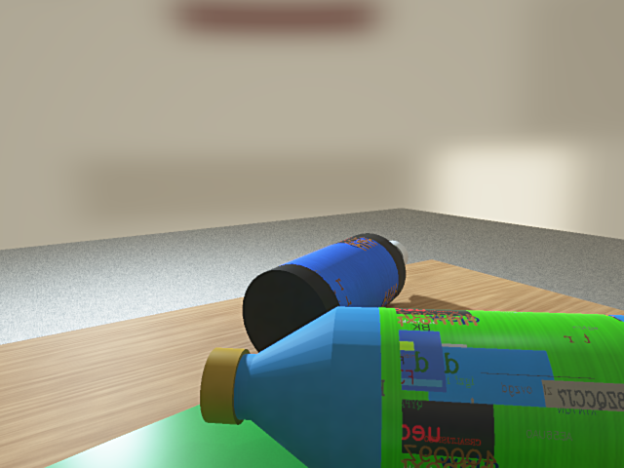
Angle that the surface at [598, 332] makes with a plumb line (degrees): 75
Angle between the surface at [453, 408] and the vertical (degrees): 24
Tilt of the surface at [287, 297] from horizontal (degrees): 90
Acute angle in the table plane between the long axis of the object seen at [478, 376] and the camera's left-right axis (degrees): 7
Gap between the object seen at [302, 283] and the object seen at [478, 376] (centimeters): 3
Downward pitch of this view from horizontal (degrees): 11
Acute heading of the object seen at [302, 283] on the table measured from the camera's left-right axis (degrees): 59
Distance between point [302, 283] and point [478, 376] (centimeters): 12
